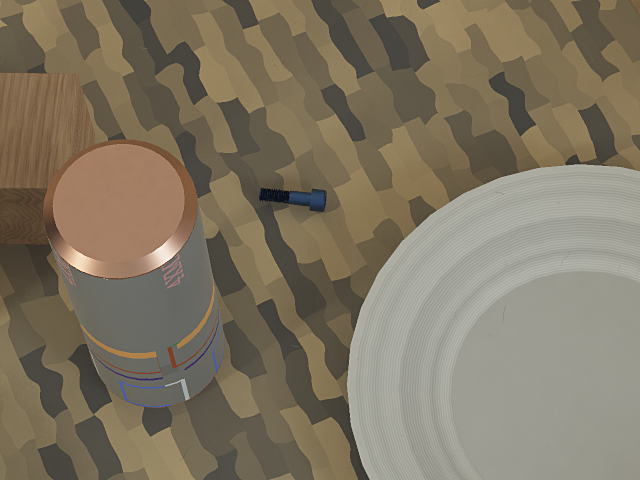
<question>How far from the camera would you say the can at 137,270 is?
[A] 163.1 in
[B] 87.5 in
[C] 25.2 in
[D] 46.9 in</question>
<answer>C</answer>
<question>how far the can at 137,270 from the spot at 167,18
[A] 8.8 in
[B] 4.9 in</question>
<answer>A</answer>
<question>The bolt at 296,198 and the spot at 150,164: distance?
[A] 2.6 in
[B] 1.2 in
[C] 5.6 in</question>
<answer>C</answer>
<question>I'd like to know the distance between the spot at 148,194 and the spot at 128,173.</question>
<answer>0.4 in.</answer>
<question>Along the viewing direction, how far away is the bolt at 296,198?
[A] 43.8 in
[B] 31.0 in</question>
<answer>B</answer>
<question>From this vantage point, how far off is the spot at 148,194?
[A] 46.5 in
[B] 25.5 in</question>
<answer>B</answer>
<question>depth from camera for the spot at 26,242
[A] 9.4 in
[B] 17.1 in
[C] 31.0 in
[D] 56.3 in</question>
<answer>C</answer>
